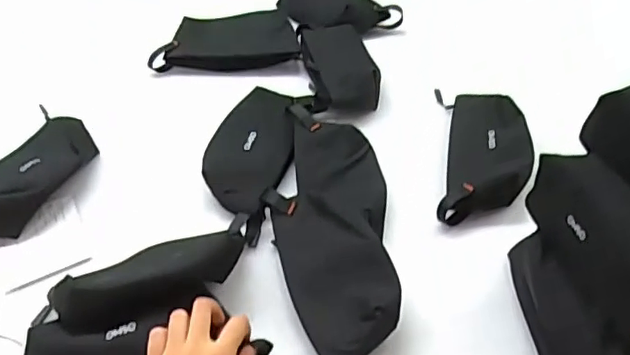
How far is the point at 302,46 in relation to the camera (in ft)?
2.70

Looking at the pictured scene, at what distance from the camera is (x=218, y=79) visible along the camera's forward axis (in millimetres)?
819

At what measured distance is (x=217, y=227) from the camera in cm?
64.3

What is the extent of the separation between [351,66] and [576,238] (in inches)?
16.03

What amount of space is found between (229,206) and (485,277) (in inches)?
11.52

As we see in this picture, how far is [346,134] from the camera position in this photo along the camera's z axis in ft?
2.25

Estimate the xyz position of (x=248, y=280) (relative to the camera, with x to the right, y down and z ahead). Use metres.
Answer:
(-0.070, 0.108, 0.584)

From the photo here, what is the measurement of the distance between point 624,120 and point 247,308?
0.38 m

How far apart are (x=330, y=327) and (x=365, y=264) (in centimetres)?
6.8

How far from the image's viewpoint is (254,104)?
71.1cm

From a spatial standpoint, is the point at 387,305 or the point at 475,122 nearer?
the point at 387,305

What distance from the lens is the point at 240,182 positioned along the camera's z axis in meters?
0.66

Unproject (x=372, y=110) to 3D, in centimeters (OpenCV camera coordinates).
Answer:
(7.8, -9.1, 75.7)

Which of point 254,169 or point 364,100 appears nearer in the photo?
point 254,169

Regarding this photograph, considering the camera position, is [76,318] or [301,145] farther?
[301,145]

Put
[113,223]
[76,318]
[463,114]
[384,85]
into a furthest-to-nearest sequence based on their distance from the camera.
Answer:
[384,85], [463,114], [113,223], [76,318]

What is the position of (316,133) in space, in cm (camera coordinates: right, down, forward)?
(0.2, -5.4, 67.9)

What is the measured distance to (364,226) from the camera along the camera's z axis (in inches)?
22.03

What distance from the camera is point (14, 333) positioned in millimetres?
554

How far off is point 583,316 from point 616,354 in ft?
0.14

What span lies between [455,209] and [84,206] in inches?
16.94

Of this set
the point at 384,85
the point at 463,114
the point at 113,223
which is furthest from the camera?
the point at 384,85

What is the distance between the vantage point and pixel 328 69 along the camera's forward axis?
0.75 meters
